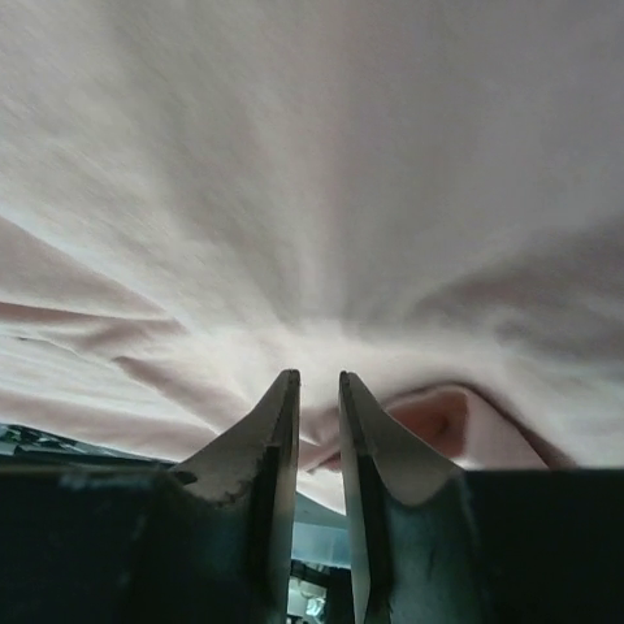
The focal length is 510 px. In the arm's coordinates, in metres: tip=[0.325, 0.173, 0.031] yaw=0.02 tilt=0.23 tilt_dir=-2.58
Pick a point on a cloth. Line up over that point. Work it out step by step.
Cloth: pixel (172, 202)
Spot straight below the gripper: (326, 341)
Offset right in the image ≈ -0.034 m
Offset up in the image ≈ 0.057 m
Image right, in the arm's axes = (cos(yaw), sin(yaw)) = (cos(0.02), sin(0.02)) = (1.000, 0.020)
Image up, in the arm's axes = (-sin(yaw), cos(yaw)) = (-0.020, 1.000)
Move = offset right × image right + offset up × image up = -0.034 × (1.000, 0.020) + 0.057 × (-0.020, 1.000) = (-0.035, 0.056) m
New position = tip + move = (0.325, 0.173) + (-0.035, 0.056) = (0.290, 0.229) m
Length of the move = √((-0.035)² + 0.056²) = 0.066 m
Already lined up (within 0.02 m)? 0.066 ≥ 0.02, so no
